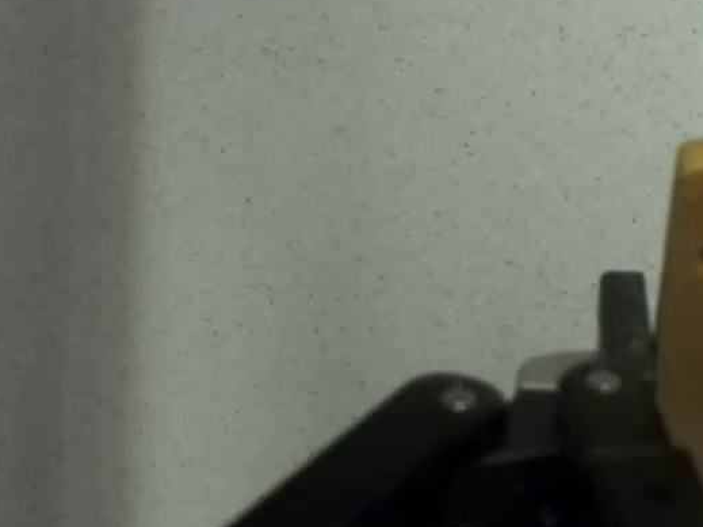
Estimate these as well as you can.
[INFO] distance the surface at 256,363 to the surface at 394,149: 4.1 in.
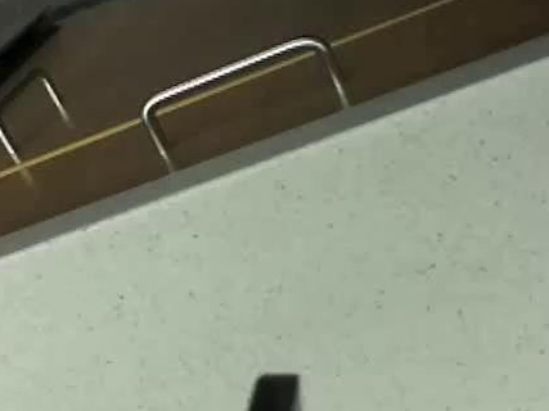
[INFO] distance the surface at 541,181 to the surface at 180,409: 8.0 in.
